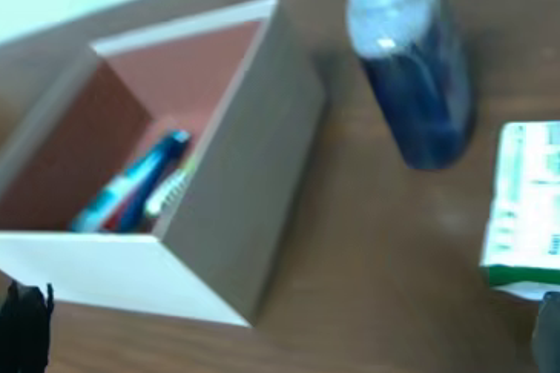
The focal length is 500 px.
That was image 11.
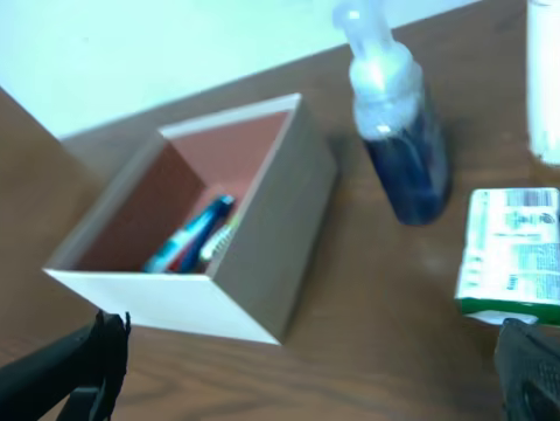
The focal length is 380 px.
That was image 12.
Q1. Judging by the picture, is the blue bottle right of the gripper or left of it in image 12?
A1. Right

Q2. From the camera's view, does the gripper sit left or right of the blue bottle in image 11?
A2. Left

